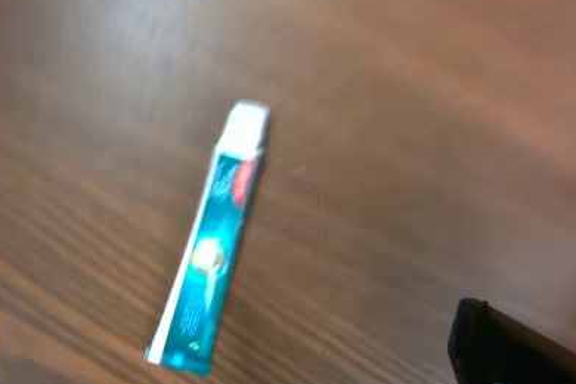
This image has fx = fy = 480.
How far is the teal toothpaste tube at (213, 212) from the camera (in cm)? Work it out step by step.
Real size ≈ 14.6 cm
Edge pixels: (175, 368), (241, 100)
Size in pixels = √((241 − 175)² + (368 − 100)²) = 276 px
Depth = focal length × real size / size in pixels = 480 × 14.6 / 276 = 25.4 cm
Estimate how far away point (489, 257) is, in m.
0.240
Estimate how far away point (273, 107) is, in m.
0.245
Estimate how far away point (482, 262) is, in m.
0.240
